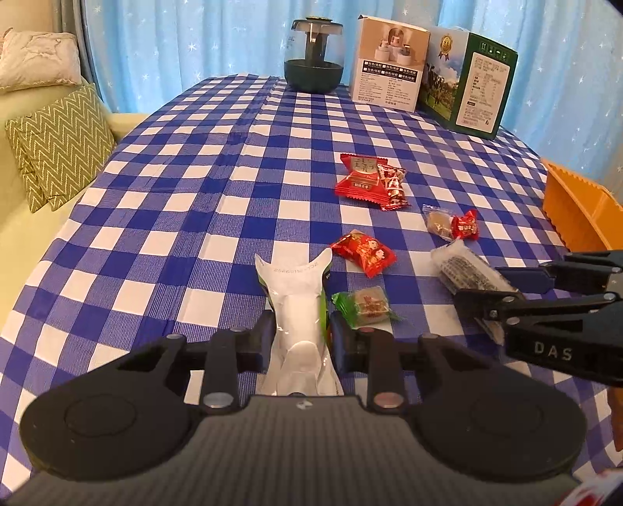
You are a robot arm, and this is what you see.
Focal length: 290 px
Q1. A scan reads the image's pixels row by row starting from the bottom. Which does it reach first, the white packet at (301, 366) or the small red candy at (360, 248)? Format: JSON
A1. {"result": "the white packet"}

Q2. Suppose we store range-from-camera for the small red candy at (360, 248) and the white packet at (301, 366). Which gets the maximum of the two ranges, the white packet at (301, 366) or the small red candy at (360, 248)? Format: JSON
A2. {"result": "the small red candy"}

